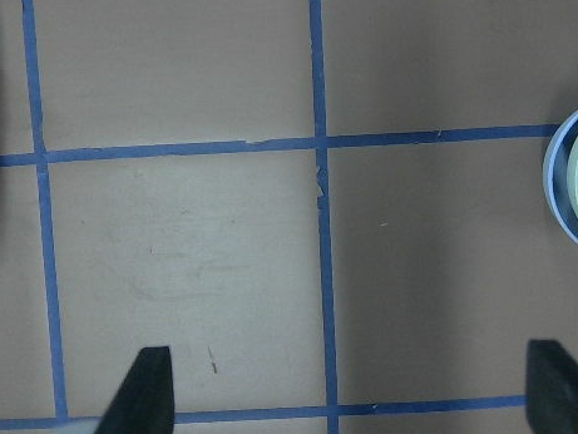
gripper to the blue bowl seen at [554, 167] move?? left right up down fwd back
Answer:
right: 18.5 cm; up: 0.8 cm; forward: 30.2 cm
